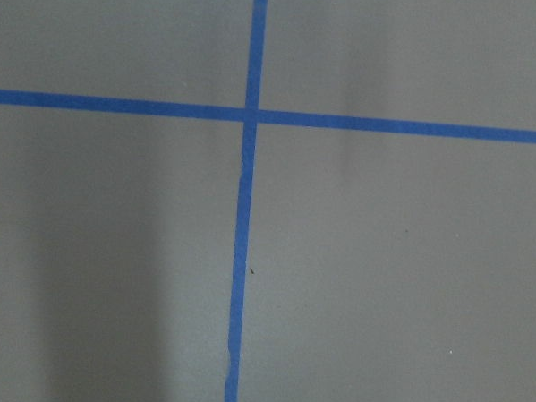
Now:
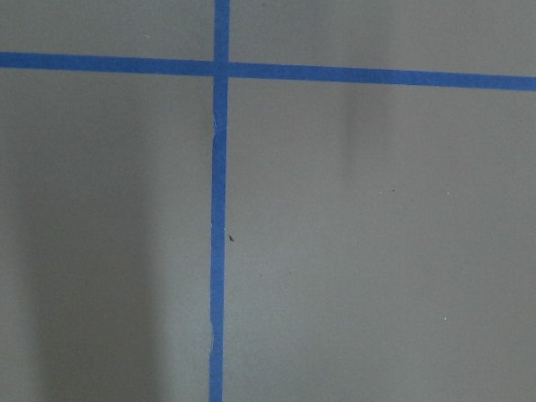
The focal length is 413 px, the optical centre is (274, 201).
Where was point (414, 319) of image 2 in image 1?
[419, 353]
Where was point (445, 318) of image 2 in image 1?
[448, 353]
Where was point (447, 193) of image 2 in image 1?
[454, 236]
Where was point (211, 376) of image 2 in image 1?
[226, 401]
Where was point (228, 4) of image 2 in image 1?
[260, 57]
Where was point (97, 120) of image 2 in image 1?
[134, 157]
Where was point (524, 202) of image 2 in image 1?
[525, 247]
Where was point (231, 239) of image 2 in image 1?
[251, 272]
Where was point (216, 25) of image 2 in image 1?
[248, 75]
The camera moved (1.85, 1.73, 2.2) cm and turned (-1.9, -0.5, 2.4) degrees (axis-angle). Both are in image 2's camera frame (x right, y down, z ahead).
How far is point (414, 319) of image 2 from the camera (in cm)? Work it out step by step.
Same point in image 1: (419, 353)
Lens distortion: small
Without the rotation = (419, 353) rotated by (1.9, 0.5, -2.4) degrees = (427, 332)
Shift in x = 427 − 414 = 13 px
Pixels from centre = 427 − 274 = 153 px
Depth = (focal length × move right − pixels from centre × move ahead) ÷ shift = (413 × 1.85 − 153 × 2.2) ÷ 13 = (764.05 − 336.6) ÷ 13 = 427.45 ÷ 13 = 32.9 cm
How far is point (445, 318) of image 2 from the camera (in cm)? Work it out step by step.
Same point in image 1: (448, 353)
Lens distortion: small
Without the rotation = (448, 353) rotated by (1.9, 0.5, -2.4) degrees = (456, 331)
Shift in y = 331 − 318 = 13 px
Pixels from centre = 331 − 201 = 130 px
Depth = (focal length × move down − pixels from centre × move ahead) ÷ shift = (413 × 1.73 − 130 × 2.2) ÷ 13 = (714.49 − 286) ÷ 13 = 428.49 ÷ 13 = 33.0 cm
